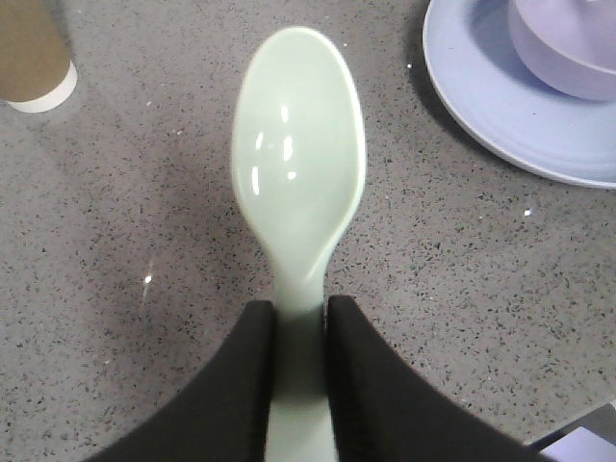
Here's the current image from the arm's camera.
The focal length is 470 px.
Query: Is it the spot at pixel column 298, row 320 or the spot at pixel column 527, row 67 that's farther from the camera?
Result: the spot at pixel column 527, row 67
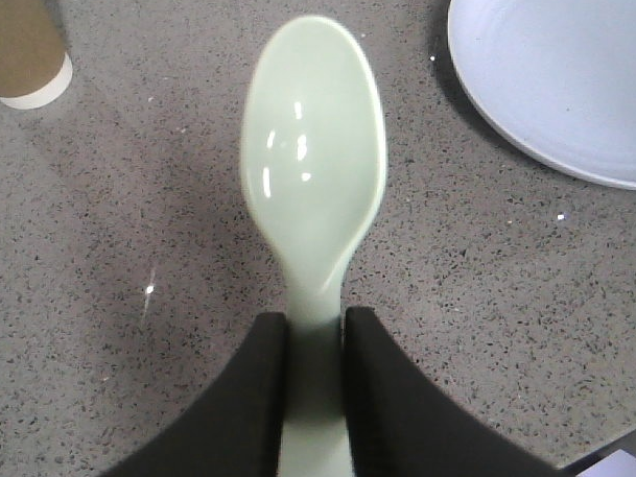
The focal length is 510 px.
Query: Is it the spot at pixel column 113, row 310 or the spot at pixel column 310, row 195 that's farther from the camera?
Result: the spot at pixel column 113, row 310
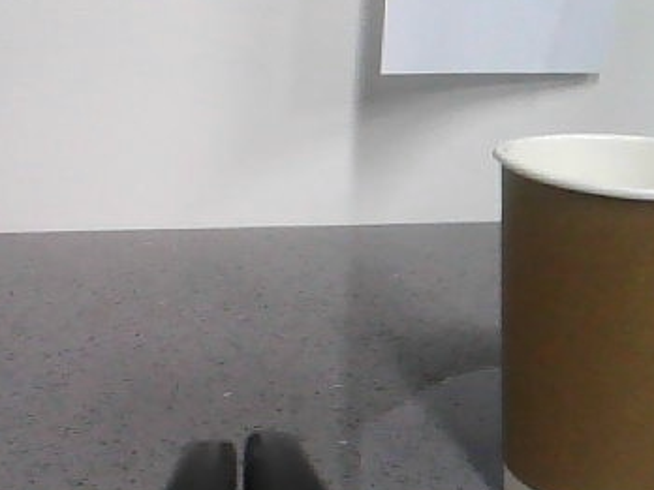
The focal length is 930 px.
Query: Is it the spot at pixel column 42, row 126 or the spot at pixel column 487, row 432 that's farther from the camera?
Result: the spot at pixel column 42, row 126
